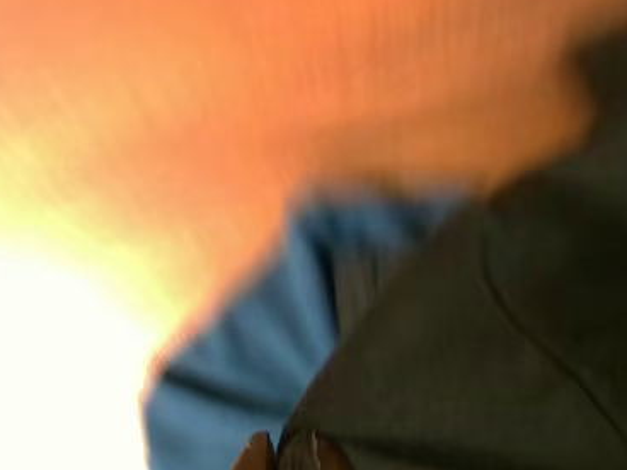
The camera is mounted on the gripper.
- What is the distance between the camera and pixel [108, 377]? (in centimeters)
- 31.2 cm
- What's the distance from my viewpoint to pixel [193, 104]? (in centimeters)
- 32.1 cm
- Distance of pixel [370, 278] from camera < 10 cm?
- No
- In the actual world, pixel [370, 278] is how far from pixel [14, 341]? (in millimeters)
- 215 mm
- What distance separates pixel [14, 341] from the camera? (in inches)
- 12.7 in
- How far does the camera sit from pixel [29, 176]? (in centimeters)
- 33.2 cm
